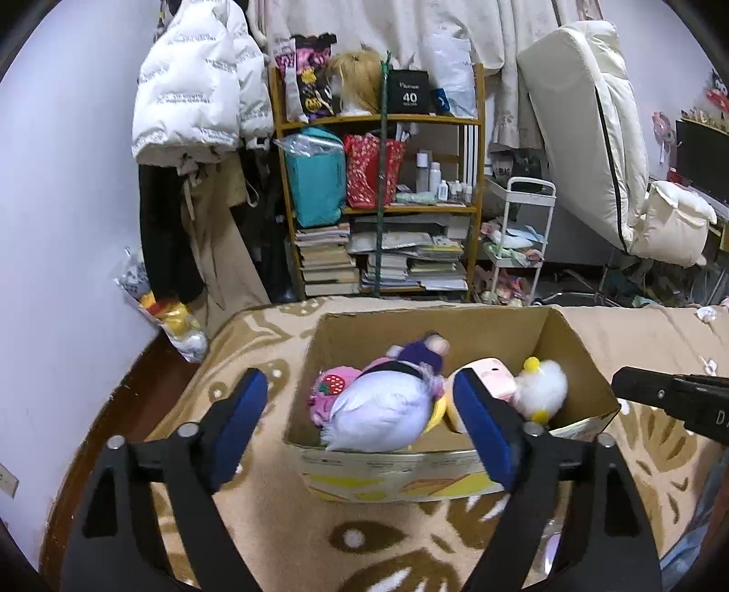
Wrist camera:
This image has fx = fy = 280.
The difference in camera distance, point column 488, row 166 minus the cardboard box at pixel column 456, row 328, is 0.699 m.
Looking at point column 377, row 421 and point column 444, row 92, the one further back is point column 444, row 92.
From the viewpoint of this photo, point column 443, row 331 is 0.264 m away.
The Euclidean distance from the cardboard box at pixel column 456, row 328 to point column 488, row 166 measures 0.986 m.
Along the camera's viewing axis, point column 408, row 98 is 0.738 m out.
